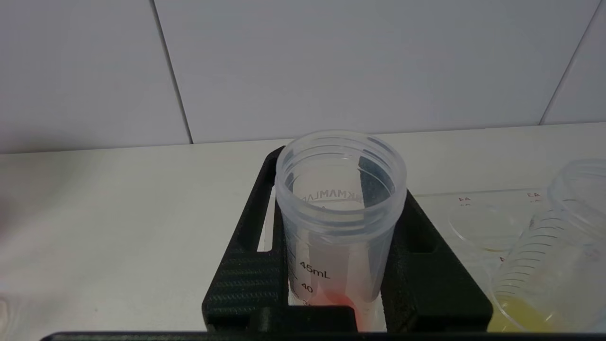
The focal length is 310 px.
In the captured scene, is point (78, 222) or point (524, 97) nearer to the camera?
point (78, 222)

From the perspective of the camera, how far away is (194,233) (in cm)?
24.2

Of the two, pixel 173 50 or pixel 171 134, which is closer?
pixel 173 50

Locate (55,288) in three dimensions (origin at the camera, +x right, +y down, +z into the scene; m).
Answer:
(-0.168, 0.083, 0.208)

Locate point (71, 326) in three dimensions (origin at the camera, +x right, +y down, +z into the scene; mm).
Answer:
(-141, 98, 187)

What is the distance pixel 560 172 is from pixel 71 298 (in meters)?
0.41

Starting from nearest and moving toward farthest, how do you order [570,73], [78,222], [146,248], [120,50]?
1. [146,248]
2. [78,222]
3. [120,50]
4. [570,73]

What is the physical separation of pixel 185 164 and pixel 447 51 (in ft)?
0.93

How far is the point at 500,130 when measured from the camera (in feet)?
1.12

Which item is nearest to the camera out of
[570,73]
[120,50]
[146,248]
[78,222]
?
[146,248]

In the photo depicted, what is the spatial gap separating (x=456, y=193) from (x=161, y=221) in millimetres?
254

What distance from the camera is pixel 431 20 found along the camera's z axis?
27.6cm

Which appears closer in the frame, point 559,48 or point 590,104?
point 559,48

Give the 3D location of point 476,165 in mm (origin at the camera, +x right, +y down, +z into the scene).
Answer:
(172, -3, 297)

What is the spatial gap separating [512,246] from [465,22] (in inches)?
7.88

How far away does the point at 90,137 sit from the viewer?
331mm

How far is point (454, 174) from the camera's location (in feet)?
0.94

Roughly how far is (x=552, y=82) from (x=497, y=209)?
0.18 meters

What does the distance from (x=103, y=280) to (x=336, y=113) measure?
25.2 cm

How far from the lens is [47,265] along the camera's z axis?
222 millimetres

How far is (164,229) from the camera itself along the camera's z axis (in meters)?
0.25

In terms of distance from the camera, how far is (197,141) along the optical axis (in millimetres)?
339

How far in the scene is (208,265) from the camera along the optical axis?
219 mm
